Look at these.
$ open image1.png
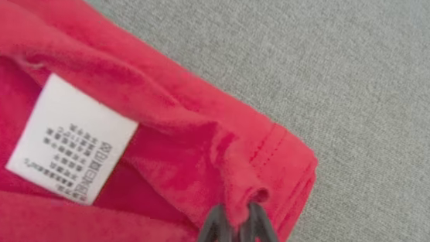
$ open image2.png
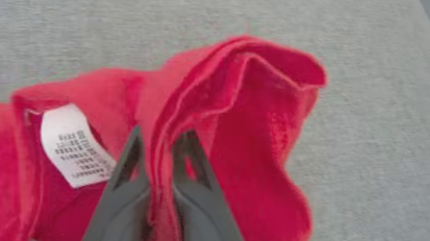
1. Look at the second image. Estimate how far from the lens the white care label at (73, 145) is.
12.5 centimeters
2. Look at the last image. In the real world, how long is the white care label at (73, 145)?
3.1 centimeters
